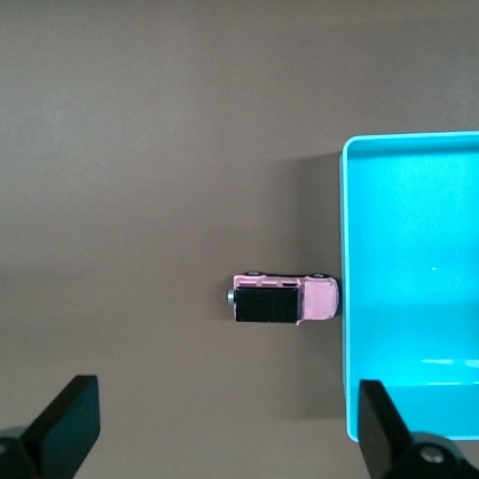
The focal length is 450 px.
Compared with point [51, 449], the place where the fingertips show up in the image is higher.
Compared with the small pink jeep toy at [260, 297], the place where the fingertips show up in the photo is lower.
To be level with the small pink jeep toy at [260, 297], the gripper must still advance 13 inches.
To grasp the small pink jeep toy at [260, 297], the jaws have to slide right.
